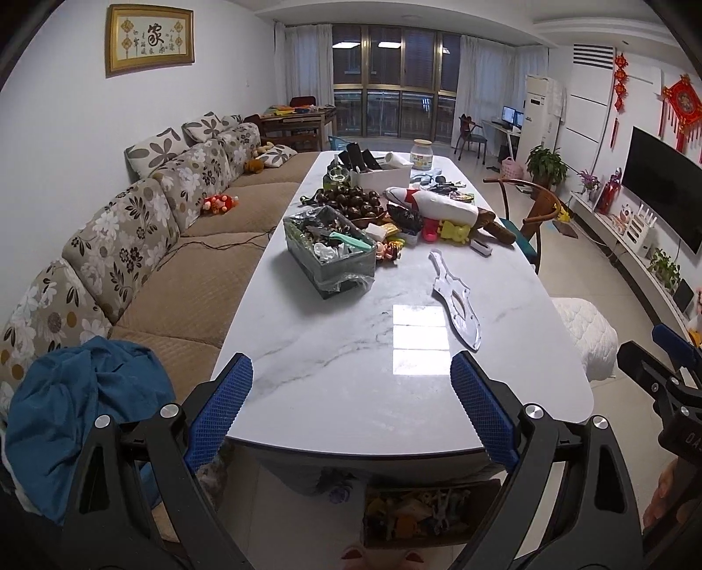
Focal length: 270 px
which is nearer, the white marble table near (x=351, y=386) or pixel (x=241, y=179) white marble table near (x=351, y=386)
which is nearer, pixel (x=572, y=396) or pixel (x=255, y=195) pixel (x=572, y=396)
which is nearer, pixel (x=347, y=238) or pixel (x=256, y=178) pixel (x=347, y=238)
which is nearer, pixel (x=240, y=308) or pixel (x=276, y=80) pixel (x=240, y=308)
In three-dimensional space, how far apart are the white marble table near (x=351, y=386) and pixel (x=256, y=178) in m? Round it. Digits only. 2.2
